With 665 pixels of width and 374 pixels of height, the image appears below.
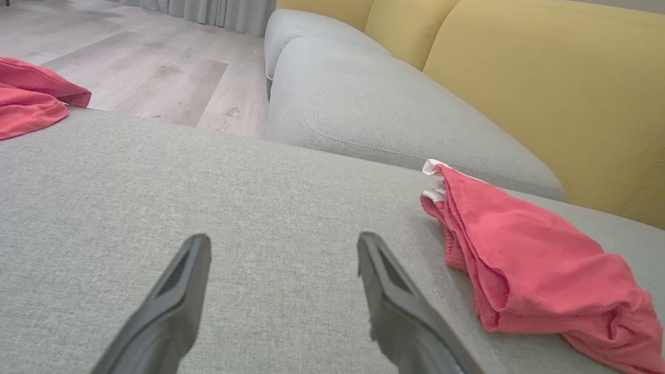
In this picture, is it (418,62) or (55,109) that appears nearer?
(55,109)

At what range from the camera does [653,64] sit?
2.459 ft

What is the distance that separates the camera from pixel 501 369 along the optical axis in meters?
0.228

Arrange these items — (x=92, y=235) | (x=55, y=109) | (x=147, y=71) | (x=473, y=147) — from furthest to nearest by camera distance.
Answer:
(x=147, y=71), (x=473, y=147), (x=55, y=109), (x=92, y=235)

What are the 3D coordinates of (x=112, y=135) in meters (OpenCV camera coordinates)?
(-0.223, -0.053, 0.354)

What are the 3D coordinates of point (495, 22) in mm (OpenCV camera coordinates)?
(512, -518, 1274)

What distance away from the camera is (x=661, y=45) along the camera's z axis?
2.475 ft

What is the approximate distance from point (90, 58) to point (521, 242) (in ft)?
6.651

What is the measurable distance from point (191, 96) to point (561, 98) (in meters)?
1.346

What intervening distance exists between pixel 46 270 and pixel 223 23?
3697 mm

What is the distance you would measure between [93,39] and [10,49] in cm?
53.8

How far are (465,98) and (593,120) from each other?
0.524 m

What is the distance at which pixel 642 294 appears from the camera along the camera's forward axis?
0.827 feet

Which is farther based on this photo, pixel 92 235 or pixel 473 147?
pixel 473 147

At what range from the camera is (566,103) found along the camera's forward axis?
0.908 m

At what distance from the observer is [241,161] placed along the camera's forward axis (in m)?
0.370

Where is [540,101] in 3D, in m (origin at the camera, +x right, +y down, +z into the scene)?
(0.506, -0.207, 0.987)

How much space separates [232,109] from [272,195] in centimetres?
139.4

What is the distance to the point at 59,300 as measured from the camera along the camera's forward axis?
175 mm

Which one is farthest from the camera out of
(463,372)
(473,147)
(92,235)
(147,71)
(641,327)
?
(147,71)

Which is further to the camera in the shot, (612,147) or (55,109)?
(612,147)

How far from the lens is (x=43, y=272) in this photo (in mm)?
185

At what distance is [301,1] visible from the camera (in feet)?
8.907
